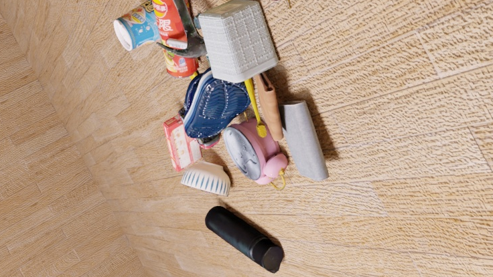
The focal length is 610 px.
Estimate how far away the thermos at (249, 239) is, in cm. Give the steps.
Edges: (208, 211), (281, 263)
Real size parallel to the image plane ≈ 21.4 cm
Size in pixels = √((281 - 208)² + (263 - 211)²) = 90 px
Depth = focal length × real size / size in pixels = 610 × 21.4 / 90 = 145.0 cm
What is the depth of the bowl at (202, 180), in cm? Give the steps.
Edges: (184, 171), (230, 184)
Real size parallel to the image plane ≈ 11.3 cm
Size in pixels = √((230 - 184)² + (184 - 171)²) = 48 px
Depth = focal length × real size / size in pixels = 610 × 11.3 / 48 = 143.6 cm
